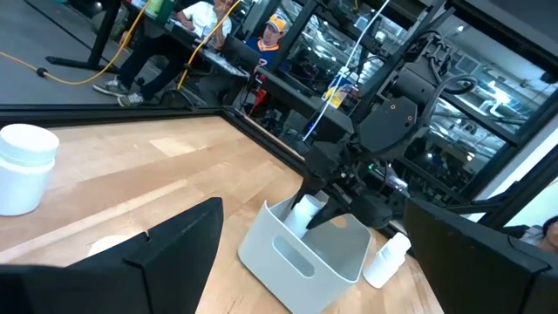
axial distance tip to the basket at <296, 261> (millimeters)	177
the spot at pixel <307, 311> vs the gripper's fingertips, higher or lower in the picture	lower
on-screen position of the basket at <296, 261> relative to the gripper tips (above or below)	below
